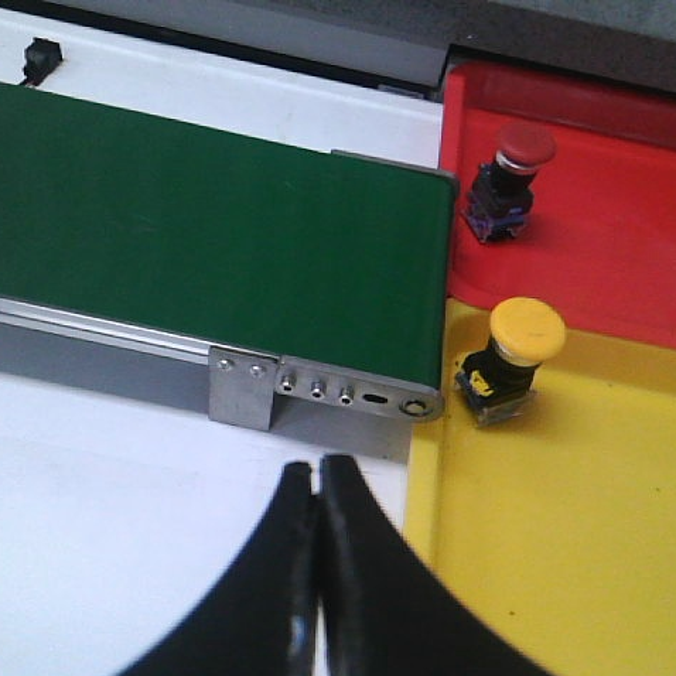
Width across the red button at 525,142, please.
4 cm
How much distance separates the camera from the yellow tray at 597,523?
37 cm
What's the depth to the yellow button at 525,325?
34 cm
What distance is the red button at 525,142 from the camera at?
43 cm
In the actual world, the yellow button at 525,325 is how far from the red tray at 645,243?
21 cm
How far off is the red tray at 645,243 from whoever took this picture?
50 cm
